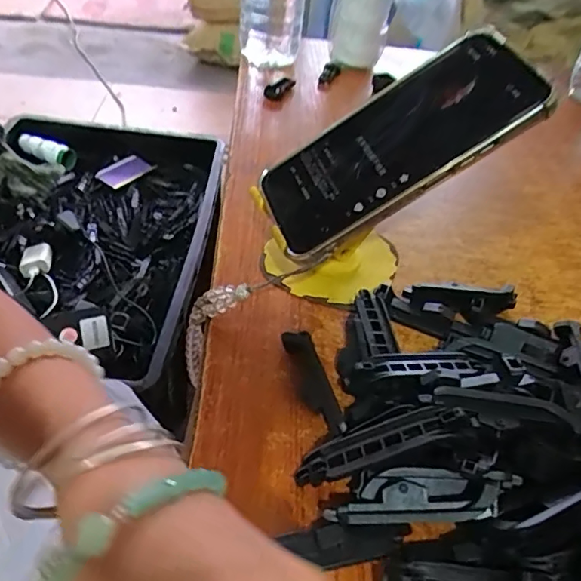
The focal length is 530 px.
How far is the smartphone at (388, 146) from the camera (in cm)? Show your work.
Edges: (273, 222), (528, 62)
Actual span across the view ≈ 17.9 cm
Span in the image = √((528 − 273)² + (222 − 62)²) = 301 px
Depth = focal length × actual span / span in the image = 530 × 17.9 / 301 = 31.5 cm
